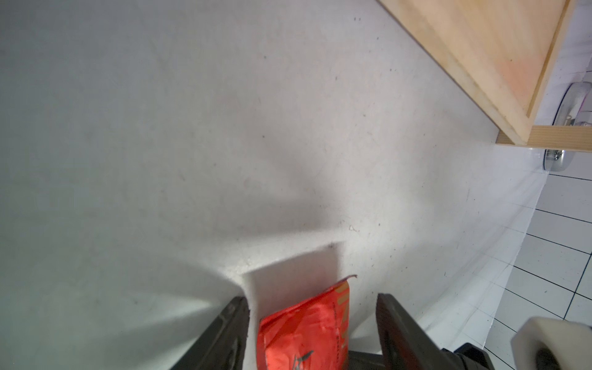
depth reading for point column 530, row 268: 494mm
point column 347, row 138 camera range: 103mm
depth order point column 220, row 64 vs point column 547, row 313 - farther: point column 547, row 313
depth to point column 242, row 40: 69mm
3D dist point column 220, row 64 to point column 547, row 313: 765mm
